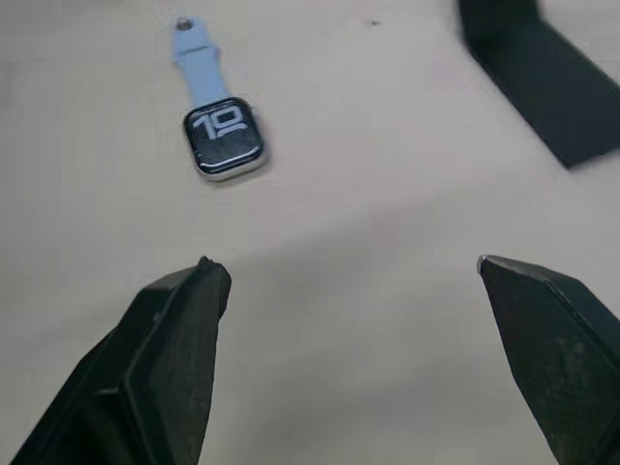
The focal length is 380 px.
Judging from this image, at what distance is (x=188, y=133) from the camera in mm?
173

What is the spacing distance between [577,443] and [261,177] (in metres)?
0.135

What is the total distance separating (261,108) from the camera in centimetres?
18.3

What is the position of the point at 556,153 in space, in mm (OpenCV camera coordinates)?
(106, -32, 163)

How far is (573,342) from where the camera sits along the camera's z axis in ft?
0.211

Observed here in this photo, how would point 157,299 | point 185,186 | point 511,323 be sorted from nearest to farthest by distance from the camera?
point 157,299, point 511,323, point 185,186

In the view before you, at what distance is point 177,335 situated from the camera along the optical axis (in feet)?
0.228

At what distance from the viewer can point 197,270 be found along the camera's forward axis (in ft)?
0.247

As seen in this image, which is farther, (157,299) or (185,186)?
(185,186)

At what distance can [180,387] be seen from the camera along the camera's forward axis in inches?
2.72

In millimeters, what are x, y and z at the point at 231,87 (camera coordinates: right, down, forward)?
(-39, -70, 189)

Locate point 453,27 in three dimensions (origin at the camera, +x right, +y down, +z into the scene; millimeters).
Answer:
(77, -107, 203)

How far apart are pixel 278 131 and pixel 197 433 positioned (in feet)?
0.435

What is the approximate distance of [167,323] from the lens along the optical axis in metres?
0.065

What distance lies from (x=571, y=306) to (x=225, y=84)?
6.85 inches

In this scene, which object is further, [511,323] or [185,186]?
[185,186]

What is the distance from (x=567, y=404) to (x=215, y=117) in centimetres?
16.1

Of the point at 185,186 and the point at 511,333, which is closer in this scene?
the point at 511,333

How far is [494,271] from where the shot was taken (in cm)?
9.1

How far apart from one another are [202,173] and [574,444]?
148 mm

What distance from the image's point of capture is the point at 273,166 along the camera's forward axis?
16.9 cm

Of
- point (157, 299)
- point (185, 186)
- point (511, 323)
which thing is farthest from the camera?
point (185, 186)

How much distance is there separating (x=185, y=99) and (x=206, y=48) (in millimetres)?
35
